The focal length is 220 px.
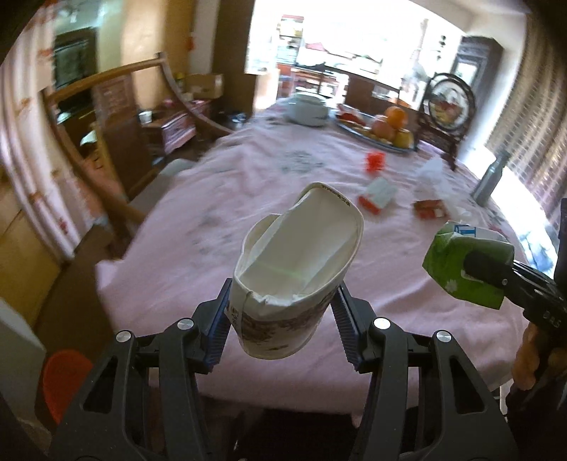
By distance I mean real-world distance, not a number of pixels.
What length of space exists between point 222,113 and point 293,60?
2.768 m

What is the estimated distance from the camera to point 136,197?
65.4 cm

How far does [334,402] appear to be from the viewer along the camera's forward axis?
140 millimetres

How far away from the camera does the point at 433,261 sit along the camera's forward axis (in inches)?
5.79

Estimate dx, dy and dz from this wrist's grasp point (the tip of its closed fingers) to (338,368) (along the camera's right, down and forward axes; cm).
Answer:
(4.8, 9.1, 3.0)

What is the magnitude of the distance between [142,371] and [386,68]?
202.15 inches

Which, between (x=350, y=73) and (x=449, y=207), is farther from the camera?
(x=350, y=73)

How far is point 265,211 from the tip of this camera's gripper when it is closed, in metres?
0.173

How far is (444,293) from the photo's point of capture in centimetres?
24.2

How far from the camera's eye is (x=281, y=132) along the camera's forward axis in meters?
0.490

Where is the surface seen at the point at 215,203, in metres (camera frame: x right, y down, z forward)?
(-0.087, -0.030, 0.269)

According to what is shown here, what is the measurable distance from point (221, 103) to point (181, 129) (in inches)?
32.37

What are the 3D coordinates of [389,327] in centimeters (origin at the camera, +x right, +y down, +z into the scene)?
(4.2, 3.9, 7.2)

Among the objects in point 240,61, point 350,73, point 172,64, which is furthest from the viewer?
point 240,61

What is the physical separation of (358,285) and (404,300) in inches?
2.53

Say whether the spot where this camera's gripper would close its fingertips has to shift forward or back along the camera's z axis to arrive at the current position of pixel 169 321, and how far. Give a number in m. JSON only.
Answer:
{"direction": "forward", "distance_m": 0.029}

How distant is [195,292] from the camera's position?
18.6cm

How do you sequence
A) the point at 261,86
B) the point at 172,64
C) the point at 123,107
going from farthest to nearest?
1. the point at 261,86
2. the point at 172,64
3. the point at 123,107

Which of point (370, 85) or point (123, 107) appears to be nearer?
point (123, 107)

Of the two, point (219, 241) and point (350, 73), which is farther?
point (350, 73)

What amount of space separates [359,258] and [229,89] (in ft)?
8.002

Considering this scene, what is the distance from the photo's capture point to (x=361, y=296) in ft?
0.747

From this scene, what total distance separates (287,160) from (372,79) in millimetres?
1166

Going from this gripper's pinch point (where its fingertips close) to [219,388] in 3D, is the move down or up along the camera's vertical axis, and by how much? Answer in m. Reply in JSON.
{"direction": "down", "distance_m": 0.097}

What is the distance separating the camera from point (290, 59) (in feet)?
11.593

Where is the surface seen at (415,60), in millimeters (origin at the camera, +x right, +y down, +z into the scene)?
(1874, -2366, 1991)

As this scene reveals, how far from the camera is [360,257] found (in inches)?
10.54
